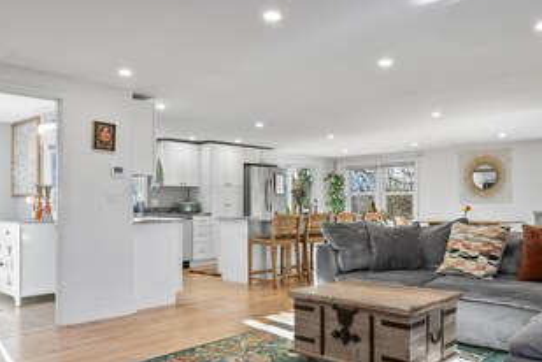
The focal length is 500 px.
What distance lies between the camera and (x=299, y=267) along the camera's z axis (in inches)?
271

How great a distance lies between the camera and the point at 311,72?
4.47 meters

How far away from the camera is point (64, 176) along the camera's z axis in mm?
4567

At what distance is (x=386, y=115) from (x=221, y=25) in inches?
142

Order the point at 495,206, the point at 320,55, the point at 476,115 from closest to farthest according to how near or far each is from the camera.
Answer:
1. the point at 320,55
2. the point at 476,115
3. the point at 495,206

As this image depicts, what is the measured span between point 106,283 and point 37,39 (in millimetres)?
2252

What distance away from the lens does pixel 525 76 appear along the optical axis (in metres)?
4.48

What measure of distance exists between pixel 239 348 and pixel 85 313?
1790mm

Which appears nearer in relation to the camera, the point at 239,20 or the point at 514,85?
the point at 239,20

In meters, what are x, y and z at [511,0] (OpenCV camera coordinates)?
(1.40, -1.04, 2.85)

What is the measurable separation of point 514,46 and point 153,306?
13.4ft

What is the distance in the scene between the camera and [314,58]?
160 inches

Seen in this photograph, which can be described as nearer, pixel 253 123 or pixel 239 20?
pixel 239 20

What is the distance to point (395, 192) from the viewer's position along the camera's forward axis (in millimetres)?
11139

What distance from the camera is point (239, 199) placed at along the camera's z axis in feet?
31.5

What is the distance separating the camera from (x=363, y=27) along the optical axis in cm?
331

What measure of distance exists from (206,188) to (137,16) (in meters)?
6.16

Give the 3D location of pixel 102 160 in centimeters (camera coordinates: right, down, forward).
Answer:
(-158, -18, 486)

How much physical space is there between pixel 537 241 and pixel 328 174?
27.4ft

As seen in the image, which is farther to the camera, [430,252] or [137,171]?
[137,171]

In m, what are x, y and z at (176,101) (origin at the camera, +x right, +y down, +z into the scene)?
(-1.04, -0.88, 5.72)

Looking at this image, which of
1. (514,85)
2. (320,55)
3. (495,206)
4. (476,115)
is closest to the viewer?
(320,55)

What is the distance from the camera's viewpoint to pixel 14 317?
4.85 m
